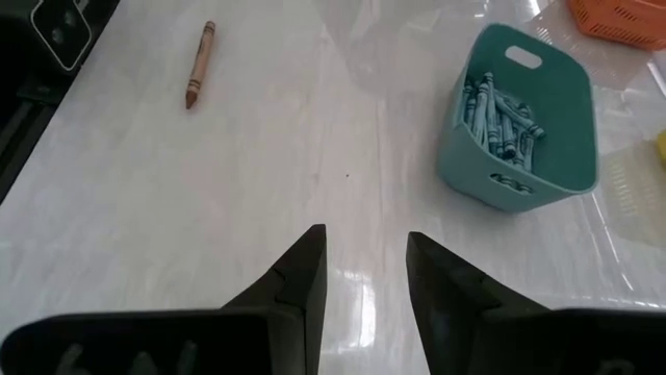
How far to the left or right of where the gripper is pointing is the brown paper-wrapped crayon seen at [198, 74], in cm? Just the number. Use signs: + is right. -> -11.9
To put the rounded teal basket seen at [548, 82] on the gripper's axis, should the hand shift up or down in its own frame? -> up
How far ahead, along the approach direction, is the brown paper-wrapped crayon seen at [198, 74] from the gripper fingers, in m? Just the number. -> 0.177
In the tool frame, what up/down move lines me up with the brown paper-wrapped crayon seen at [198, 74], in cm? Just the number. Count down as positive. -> -4.9
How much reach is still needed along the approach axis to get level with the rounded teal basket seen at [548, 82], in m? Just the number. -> 0.231
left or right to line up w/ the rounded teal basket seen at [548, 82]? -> right
